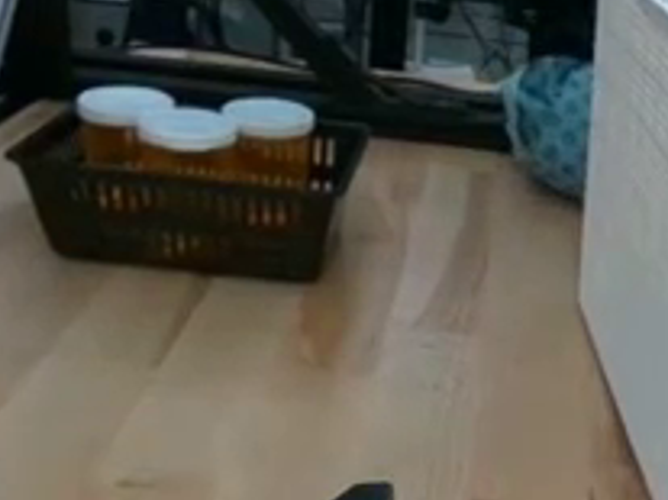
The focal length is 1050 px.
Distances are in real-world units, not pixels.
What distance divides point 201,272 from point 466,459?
0.623ft

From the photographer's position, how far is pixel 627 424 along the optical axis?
393 millimetres

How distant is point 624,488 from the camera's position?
0.38 m

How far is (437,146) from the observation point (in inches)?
29.92

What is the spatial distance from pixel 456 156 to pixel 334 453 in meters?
0.38

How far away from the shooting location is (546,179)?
26.21 inches

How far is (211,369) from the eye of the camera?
0.45 meters

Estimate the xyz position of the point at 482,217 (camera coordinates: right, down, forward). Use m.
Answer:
(0.091, -0.019, 0.633)

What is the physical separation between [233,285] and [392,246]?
3.89 inches

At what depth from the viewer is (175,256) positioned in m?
0.52

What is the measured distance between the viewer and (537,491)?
0.38 m

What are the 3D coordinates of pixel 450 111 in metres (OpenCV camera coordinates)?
(0.085, -0.098, 0.760)

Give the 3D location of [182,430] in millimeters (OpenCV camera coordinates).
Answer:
(-56, 69, 407)

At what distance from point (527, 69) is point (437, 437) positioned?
35.0 centimetres

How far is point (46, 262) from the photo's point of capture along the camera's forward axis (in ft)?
1.77

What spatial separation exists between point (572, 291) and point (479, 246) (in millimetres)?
69

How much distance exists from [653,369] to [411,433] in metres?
0.11

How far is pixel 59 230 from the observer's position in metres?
0.52
